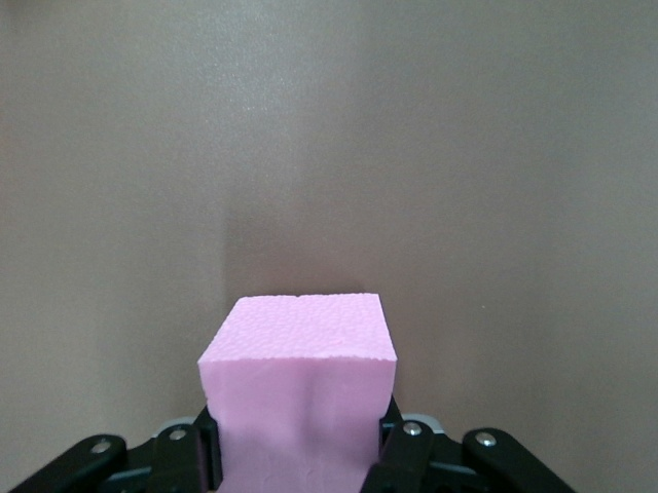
The estimated depth of the point at 7,190 from the camera is 17.5 centimetres.
The z-distance from the camera to the point at 424,90 is 16.9 centimetres.
The photo places the point at 481,339 at a depth of 18.2 centimetres.
Looking through the camera, the point at 228,50 is about 16.7 centimetres away.
In this image, the depth of the point at 55,92 is roughly 17.0 centimetres.
From the lens, the point at 617,228 is about 17.6 centimetres away.
The camera depth at the point at 400,140 is 17.1 centimetres.
From the point at 55,92 to the point at 7,190 it is 4.8 centimetres.
